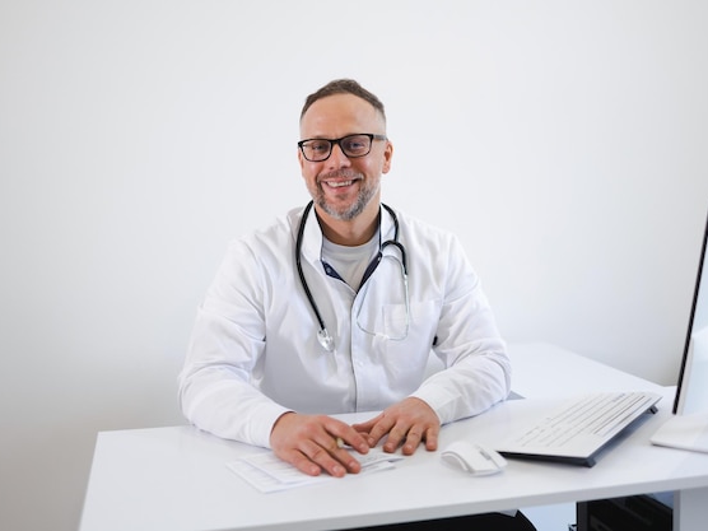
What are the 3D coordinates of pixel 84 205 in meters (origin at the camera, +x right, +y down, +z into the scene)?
(-0.87, -0.19, 2.41)

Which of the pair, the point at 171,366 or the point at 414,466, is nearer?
the point at 414,466

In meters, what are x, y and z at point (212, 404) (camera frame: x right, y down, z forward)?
(-0.28, 0.27, 1.47)

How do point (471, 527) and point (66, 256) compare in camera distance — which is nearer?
point (471, 527)

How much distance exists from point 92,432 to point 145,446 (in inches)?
47.7

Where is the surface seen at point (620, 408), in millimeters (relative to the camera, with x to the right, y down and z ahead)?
(540, 288, 1494)

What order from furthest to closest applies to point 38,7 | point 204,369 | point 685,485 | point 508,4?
1. point 508,4
2. point 38,7
3. point 204,369
4. point 685,485

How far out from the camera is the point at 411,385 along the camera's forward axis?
1949 mm

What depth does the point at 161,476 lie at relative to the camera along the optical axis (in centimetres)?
122

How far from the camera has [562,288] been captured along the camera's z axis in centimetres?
295

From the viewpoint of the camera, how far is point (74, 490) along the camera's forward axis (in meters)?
2.45

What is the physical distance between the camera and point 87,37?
2373mm

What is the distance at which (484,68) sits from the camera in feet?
9.14

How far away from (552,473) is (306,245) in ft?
2.99

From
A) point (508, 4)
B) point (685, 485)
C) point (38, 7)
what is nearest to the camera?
point (685, 485)

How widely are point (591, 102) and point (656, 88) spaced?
0.31m

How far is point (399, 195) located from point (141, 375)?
110cm

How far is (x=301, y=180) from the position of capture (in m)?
2.61

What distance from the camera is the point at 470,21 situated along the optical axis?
2765 mm

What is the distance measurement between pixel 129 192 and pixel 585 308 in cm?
181

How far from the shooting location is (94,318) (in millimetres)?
2441

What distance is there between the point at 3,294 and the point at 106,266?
1.06ft

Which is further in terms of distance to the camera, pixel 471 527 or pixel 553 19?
pixel 553 19
